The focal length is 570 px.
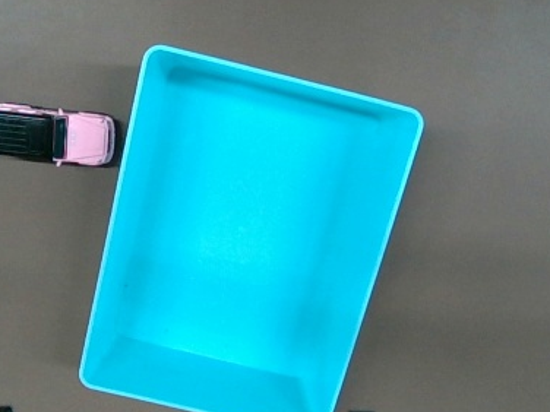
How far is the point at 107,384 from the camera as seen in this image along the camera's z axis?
522mm

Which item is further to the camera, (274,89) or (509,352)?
(509,352)

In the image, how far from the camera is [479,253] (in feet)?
2.02

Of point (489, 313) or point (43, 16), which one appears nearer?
point (43, 16)

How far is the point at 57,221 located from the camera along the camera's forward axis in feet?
1.92

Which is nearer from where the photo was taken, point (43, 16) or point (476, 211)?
point (43, 16)

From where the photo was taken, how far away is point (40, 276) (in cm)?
59.4

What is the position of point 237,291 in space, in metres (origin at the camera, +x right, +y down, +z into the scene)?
(-0.041, 0.092, 0.605)

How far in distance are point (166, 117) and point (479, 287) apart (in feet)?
1.23

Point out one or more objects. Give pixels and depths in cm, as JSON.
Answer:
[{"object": "jeep", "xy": [49, 136], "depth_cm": 52.2}, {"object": "empty bin", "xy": [285, 84], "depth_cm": 50.3}]

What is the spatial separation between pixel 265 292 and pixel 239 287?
29 millimetres

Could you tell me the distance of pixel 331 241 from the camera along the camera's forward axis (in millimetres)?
593

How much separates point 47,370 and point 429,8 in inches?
21.89

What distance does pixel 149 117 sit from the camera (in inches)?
20.75

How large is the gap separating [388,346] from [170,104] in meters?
0.35

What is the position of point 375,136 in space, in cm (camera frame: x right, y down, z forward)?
(9.8, -6.9, 57.3)

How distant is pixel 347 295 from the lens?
54.6 cm

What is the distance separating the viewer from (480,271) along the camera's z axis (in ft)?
2.03
